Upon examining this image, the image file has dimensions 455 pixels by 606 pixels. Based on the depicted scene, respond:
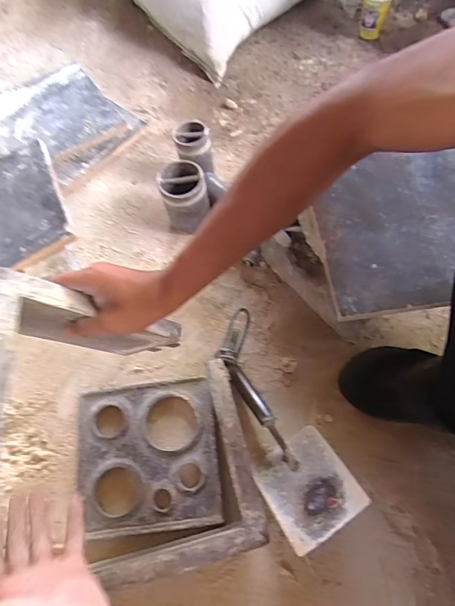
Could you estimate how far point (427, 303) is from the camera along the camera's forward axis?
48.4 centimetres

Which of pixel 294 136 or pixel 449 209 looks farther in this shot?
pixel 449 209

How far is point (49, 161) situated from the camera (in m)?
0.76

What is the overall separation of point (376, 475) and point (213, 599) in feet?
0.87

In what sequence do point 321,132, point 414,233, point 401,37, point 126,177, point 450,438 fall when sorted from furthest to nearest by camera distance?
point 401,37 > point 126,177 > point 450,438 > point 414,233 > point 321,132

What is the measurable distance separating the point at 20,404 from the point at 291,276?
462mm

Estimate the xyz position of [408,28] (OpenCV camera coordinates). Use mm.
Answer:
(420, -638, 951)

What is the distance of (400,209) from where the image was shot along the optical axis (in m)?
0.53

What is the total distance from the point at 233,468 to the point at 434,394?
0.29m

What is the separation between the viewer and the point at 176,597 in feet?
1.71

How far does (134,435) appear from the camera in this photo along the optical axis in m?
0.59

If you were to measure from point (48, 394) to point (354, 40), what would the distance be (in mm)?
966

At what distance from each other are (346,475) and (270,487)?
3.98 inches

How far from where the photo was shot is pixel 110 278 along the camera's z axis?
406mm

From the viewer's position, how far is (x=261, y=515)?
456mm

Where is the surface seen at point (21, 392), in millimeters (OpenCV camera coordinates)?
(-320, 139, 636)

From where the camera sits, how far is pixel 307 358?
2.075 feet

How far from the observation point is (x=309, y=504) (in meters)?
0.51

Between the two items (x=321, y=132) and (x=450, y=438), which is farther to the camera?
(x=450, y=438)

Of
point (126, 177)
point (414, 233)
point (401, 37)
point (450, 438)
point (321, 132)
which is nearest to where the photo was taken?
point (321, 132)

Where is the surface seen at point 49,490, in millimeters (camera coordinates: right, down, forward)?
(-250, 264, 574)

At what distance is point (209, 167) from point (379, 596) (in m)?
0.68
